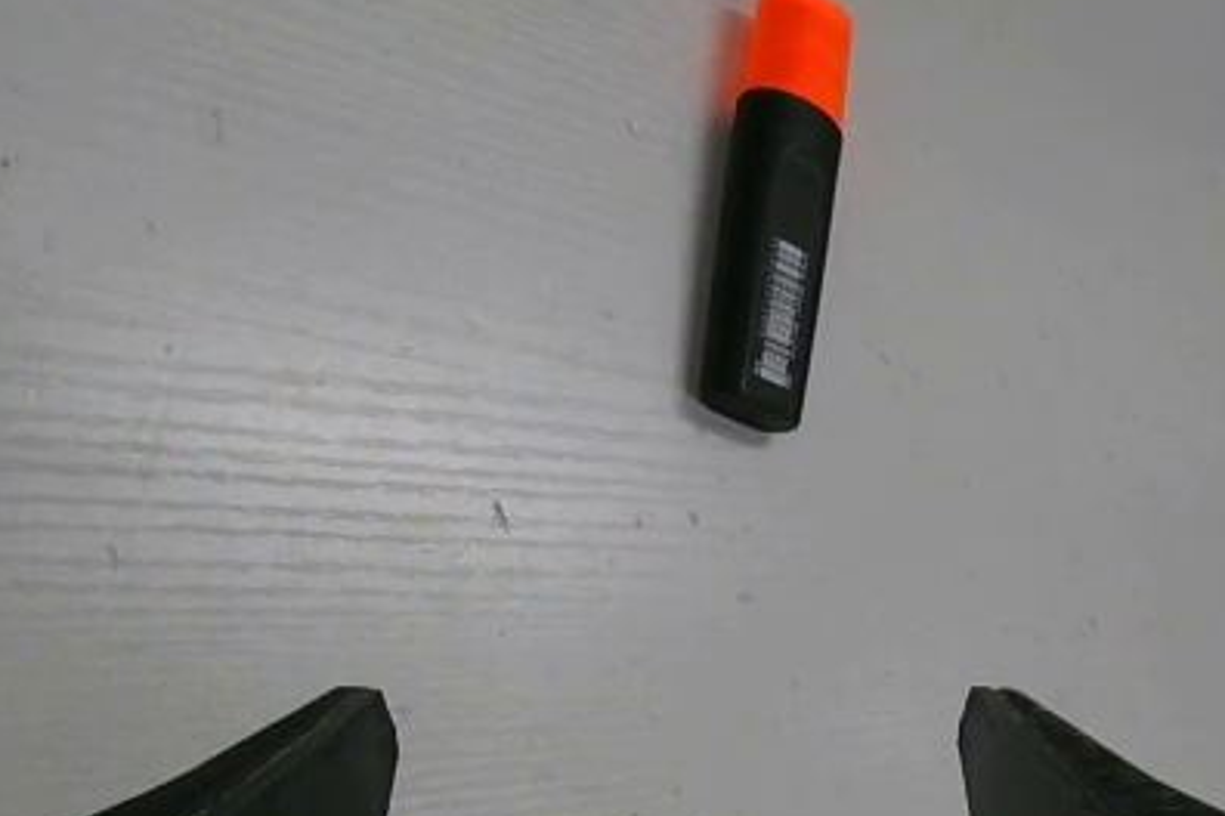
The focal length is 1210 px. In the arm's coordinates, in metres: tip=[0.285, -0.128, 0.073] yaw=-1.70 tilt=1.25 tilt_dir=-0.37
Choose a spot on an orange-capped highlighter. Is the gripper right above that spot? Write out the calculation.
Orange-capped highlighter: at (784, 159)
Going straight down, the gripper lands at: (452, 768)
Gap right in the image ≈ 0.060 m
Gap up in the image ≈ 0.131 m
Image right, in the arm's axes = (cos(yaw), sin(yaw)) = (cos(-1.70), sin(-1.70)) = (-0.129, -0.992)
Image up, in the arm's axes = (-sin(yaw), cos(yaw)) = (0.992, -0.129)
Move = gap right × image right + gap up × image up = 0.060 × (-0.129, -0.992) + 0.131 × (0.992, -0.129) = (0.122, -0.076) m
Goal = tip + move = (0.285, -0.128) + (0.122, -0.076) = (0.407, -0.204) m
Distance to move = √(0.122² + (-0.076)²) = 0.144 m
Lined up (within 0.02 m)? 0.144 ≥ 0.02, so no
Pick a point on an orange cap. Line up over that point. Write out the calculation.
Orange cap: at (796, 54)
Going straight down, the gripper lands at: (452, 768)
Gap right in the image ≈ 0.064 m
Gap up in the image ≈ 0.160 m
Image right, in the arm's axes = (cos(yaw), sin(yaw)) = (cos(-1.70), sin(-1.70)) = (-0.129, -0.992)
Image up, in the arm's axes = (-sin(yaw), cos(yaw)) = (0.992, -0.129)
Move = gap right × image right + gap up × image up = 0.064 × (-0.129, -0.992) + 0.160 × (0.992, -0.129) = (0.150, -0.084) m
Goal = tip + move = (0.285, -0.128) + (0.150, -0.084) = (0.435, -0.212) m
Distance to move = √(0.150² + (-0.084)²) = 0.172 m
Lined up before the move (within 0.02 m)? 0.172 ≥ 0.02, so no
